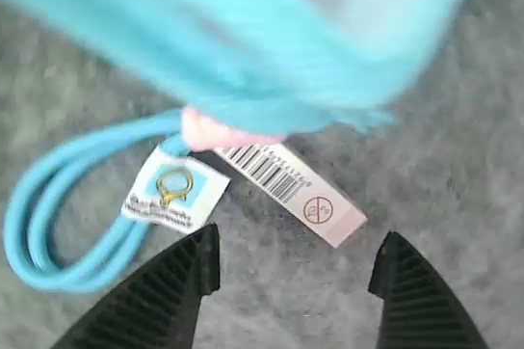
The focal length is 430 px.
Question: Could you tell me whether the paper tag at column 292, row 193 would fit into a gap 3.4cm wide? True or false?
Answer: True.

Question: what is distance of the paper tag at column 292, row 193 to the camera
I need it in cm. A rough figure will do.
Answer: 14cm or so.

